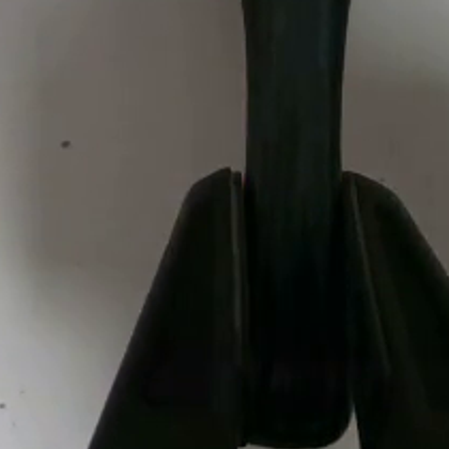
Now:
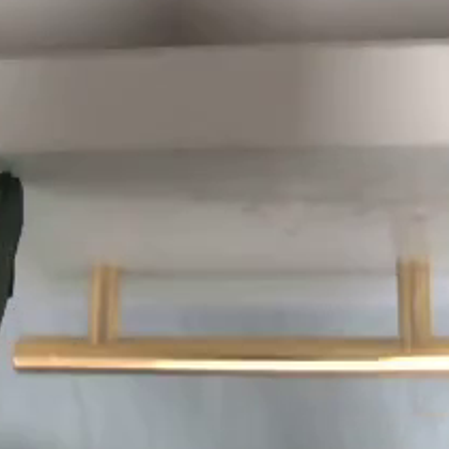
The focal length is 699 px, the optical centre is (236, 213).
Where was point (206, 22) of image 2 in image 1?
out of view
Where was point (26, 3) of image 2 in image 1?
out of view
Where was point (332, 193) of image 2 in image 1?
out of view
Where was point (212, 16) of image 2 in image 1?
out of view
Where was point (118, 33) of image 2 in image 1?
out of view
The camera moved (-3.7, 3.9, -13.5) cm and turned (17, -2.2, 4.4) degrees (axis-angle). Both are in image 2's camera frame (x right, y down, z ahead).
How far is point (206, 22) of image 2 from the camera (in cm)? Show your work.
In image 1: out of view, so can't triangulate
Estimated depth ≈ 28.1 cm
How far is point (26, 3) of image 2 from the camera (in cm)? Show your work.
In image 1: out of view, so can't triangulate
Estimated depth ≈ 28.8 cm
